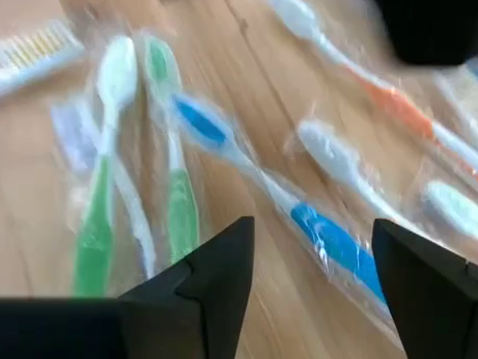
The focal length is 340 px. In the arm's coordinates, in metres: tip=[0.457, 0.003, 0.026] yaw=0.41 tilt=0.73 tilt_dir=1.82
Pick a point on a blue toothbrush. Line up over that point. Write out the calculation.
Blue toothbrush: pixel (316, 228)
Spot straight below the gripper: (296, 245)
Error right in the image: about 0.009 m
Error up in the image: about 0.008 m
Image right, in the arm's axes = (cos(yaw), sin(yaw)) = (cos(0.41), sin(0.41)) = (0.917, 0.399)
Image up, in the arm's axes = (-sin(yaw), cos(yaw)) = (-0.399, 0.917)
Move = error right * image right + error up * image up = 0.009 * (0.917, 0.399) + 0.008 * (-0.399, 0.917) = (0.005, 0.011) m
Target = tip + move = (0.457, 0.003) + (0.005, 0.011) = (0.462, 0.014) m
Distance to move = sqrt(0.005^2 + 0.011^2) = 0.012 m
Lined up to begin with (within 0.02 m)? 0.012 < 0.02, so yes
